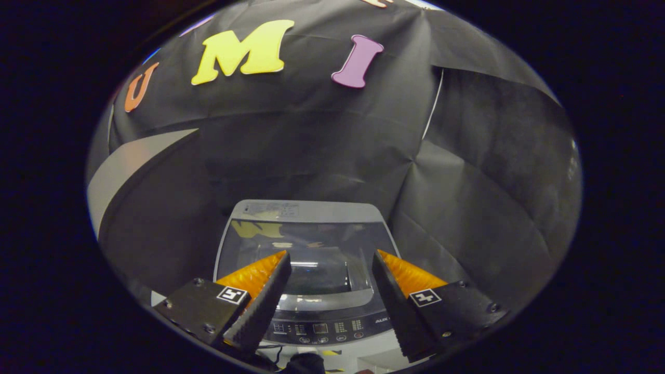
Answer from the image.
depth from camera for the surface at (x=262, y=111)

51.2 cm.

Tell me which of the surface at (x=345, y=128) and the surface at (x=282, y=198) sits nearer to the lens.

The surface at (x=345, y=128).

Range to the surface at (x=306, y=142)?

66.4 cm.

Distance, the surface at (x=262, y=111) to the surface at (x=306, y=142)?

23.7 cm.

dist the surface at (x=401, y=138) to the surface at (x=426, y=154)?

12.8 cm.

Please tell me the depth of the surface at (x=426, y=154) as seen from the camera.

62.1 cm.

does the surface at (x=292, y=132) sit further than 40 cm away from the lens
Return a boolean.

True

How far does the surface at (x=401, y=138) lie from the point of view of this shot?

63.5 cm.

